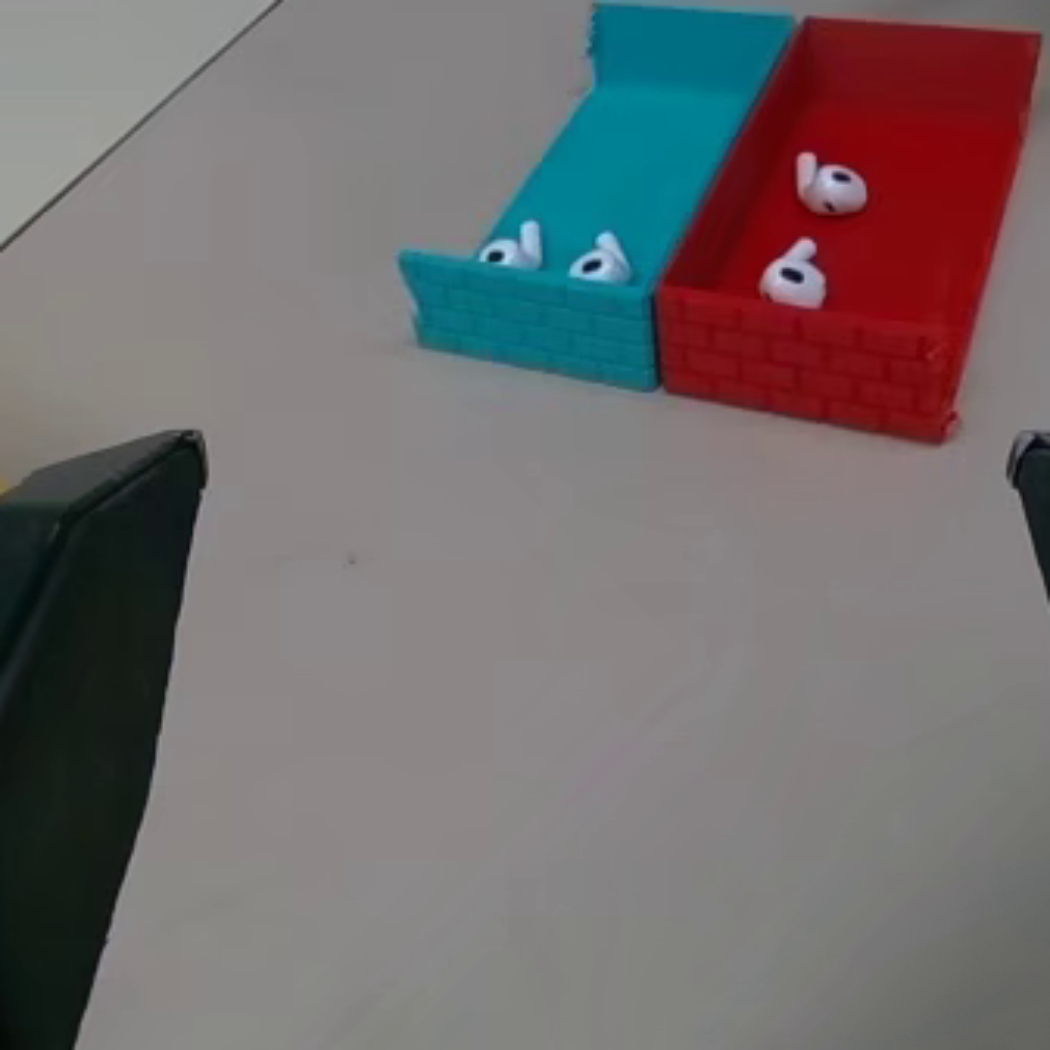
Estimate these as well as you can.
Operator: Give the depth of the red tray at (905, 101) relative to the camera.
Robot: approximately 37.9 cm
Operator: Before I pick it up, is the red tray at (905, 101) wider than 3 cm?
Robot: yes
